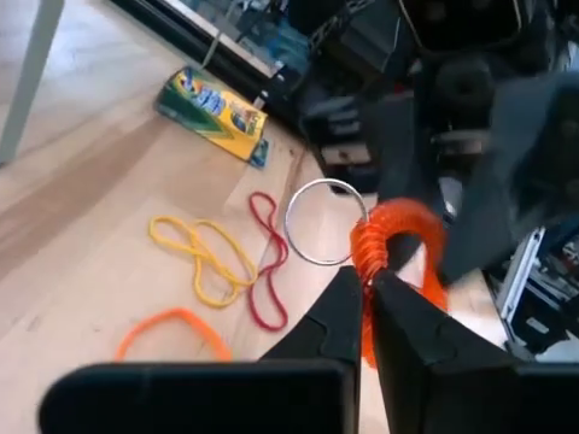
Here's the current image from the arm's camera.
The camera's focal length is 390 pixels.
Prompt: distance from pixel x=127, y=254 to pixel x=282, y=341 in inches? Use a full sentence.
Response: The direct distance between pixel x=127, y=254 and pixel x=282, y=341 works out to 7.8in.

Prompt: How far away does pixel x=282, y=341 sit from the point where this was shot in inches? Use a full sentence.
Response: Along the camera's viewing axis, pixel x=282, y=341 is 2.6in out.

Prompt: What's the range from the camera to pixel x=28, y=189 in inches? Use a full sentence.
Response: Seen from the camera, pixel x=28, y=189 lies at a depth of 9.3in.

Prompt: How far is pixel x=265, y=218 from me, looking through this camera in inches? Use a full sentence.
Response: Measured from the camera, pixel x=265, y=218 is 13.7in away.

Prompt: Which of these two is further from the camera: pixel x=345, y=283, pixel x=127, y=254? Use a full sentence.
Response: When pixel x=345, y=283 and pixel x=127, y=254 are compared by camera distance, the farther is pixel x=127, y=254.

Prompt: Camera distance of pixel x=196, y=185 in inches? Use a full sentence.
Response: The distance between the lens and pixel x=196, y=185 is 12.9in.

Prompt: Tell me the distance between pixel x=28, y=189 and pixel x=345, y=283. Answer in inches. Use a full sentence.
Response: Pixel x=345, y=283 lies at a distance from pixel x=28, y=189 of about 8.6in.

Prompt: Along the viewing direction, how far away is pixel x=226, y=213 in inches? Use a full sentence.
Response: Seen from the camera, pixel x=226, y=213 lies at a depth of 12.6in.

